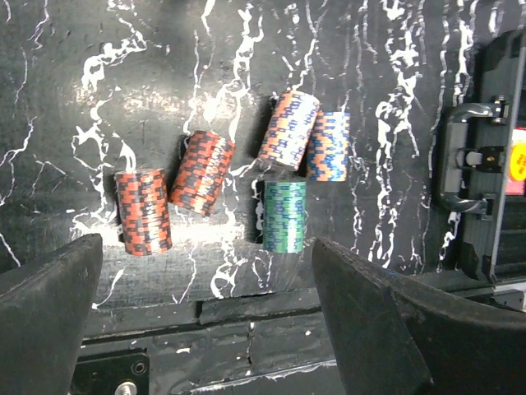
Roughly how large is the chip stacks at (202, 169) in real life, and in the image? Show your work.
True size ≈ 6.6 cm
Edge pixels: (189, 210), (215, 134)
Apparent size = √((215 - 189)² + (210 - 134)²) = 80 px
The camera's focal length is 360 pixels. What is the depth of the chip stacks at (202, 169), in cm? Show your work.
Distance = focal length × true size / apparent size = 360 × 6.6 / 80 = 29.7 cm
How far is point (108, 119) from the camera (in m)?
0.296
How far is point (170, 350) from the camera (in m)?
0.350
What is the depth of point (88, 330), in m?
0.319
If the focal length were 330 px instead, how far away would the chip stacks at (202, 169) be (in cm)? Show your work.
Distance = focal length × true size / apparent size = 330 × 6.6 / 80 = 27.2 cm
